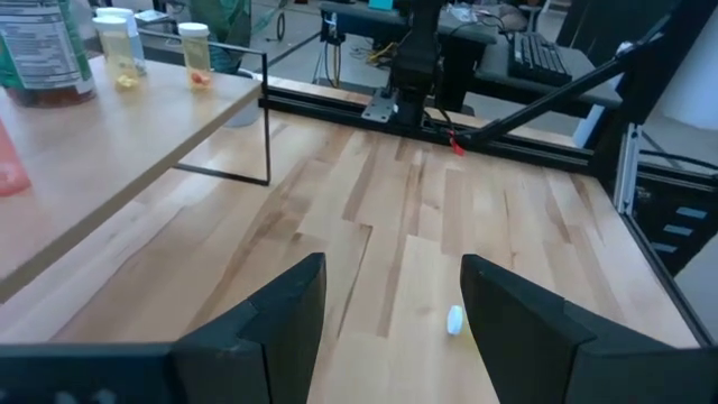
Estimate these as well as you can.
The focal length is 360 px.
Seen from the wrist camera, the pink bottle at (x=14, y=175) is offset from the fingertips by 0.217 m left.
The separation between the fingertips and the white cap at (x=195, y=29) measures 0.345 m.
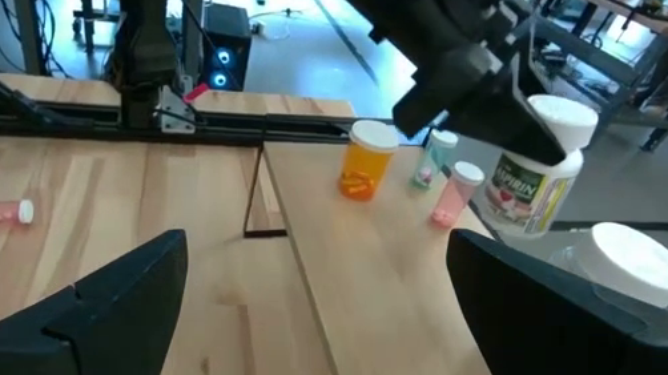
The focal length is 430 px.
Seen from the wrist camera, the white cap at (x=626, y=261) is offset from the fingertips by 0.170 m right.
